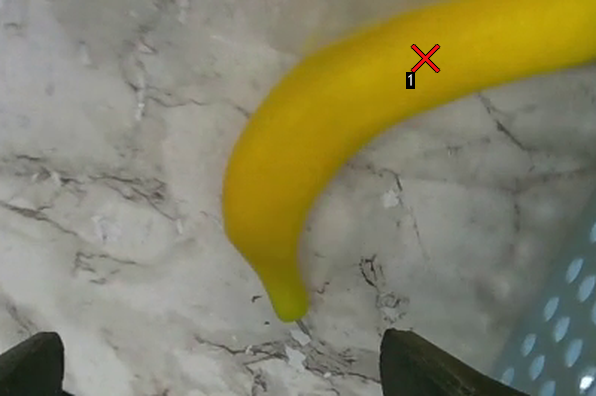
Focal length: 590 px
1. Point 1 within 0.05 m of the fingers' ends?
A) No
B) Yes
A) No
